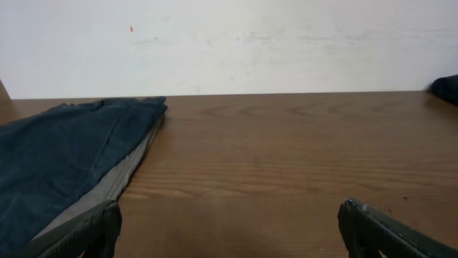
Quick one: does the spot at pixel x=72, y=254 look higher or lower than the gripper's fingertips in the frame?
lower
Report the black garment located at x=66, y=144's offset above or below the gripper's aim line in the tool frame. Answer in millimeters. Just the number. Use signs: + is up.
-96
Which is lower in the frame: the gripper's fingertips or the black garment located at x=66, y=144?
the gripper's fingertips
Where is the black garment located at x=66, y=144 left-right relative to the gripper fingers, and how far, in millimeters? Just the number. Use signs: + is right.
-241
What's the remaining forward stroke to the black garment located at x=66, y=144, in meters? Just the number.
0.222
